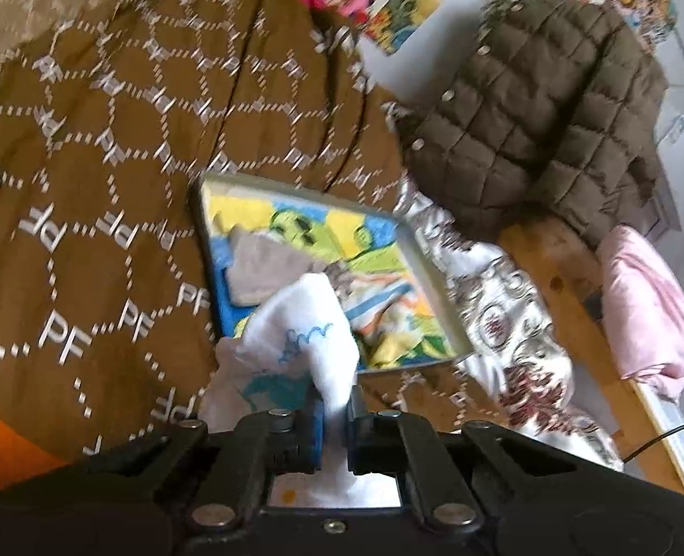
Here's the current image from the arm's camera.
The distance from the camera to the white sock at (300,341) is 12.3cm.
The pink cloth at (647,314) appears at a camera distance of 54.9cm.
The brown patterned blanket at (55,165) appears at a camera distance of 23.6cm.
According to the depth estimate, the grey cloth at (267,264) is 42.5cm from the camera.
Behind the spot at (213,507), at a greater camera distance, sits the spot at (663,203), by 152.7cm.
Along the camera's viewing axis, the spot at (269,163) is 52.6cm out.
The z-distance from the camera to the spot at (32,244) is 20.3cm.
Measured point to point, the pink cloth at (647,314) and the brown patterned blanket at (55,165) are 79.1cm apart.
